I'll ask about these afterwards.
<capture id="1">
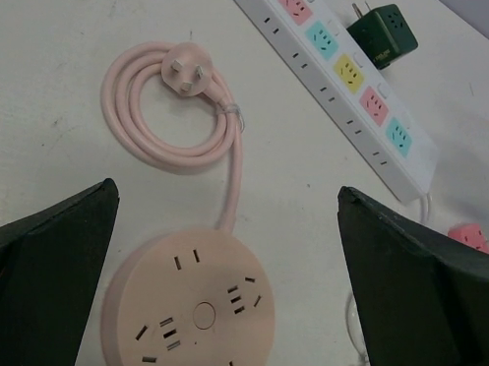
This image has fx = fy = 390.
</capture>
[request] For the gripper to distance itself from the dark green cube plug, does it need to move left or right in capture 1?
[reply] Left
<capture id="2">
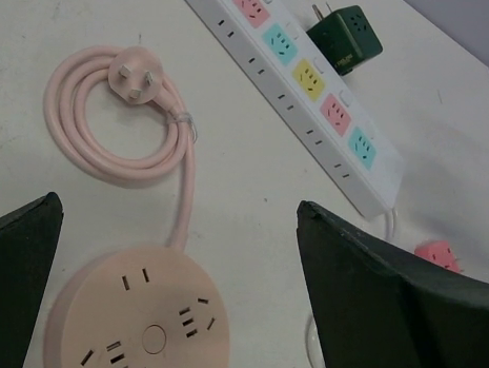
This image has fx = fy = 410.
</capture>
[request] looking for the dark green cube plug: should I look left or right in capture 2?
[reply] Right
